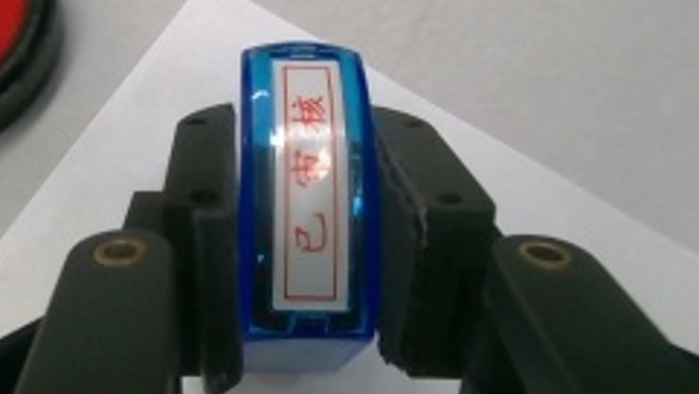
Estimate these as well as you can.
which is nearer, the blue plastic stamp at (308, 212) or the surface at (587, 349)
(1) the blue plastic stamp at (308, 212) (2) the surface at (587, 349)
2
What's the additional depth of the surface at (613, 39) compared with the surface at (546, 337)?
(1) 18.0 cm (2) 7.5 cm (3) 27.9 cm (4) 11.6 cm
4
If I'm looking through this camera, how far away is the surface at (561, 175)?
(1) 35.8 cm (2) 16.3 cm
2
Which sits further from the lens, the surface at (195, 24) or the surface at (201, 273)?
(1) the surface at (201, 273) (2) the surface at (195, 24)
2
The surface at (442, 123) closer than 9 cm to the lens?
(1) No (2) Yes
1
